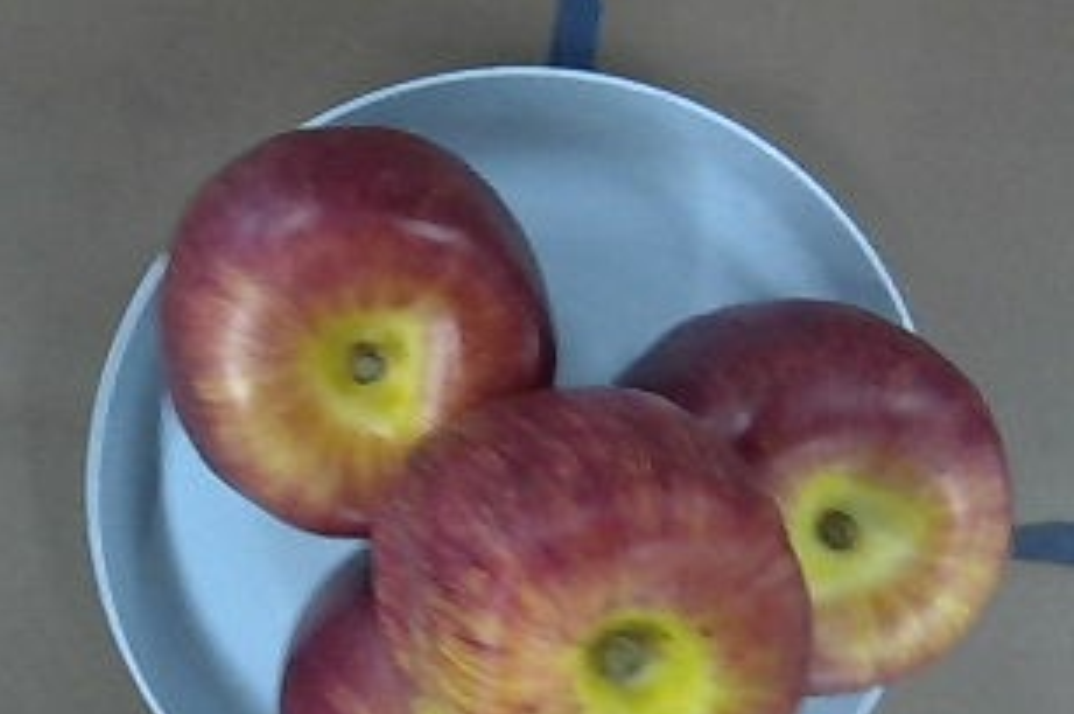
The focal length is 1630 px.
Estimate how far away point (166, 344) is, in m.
0.298
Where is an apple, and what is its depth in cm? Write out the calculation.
Location: (355, 295)
Edge pixels: (189, 436), (488, 188)
Span in pixels = sqrt((488 - 189)^2 + (436 - 188)^2) = 388 px
Real span: about 7.0 cm
Depth = focal length * real span / span in pixels = 1630 * 7.0 / 388 = 29.4 cm
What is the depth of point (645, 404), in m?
0.251
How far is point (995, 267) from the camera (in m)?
0.356
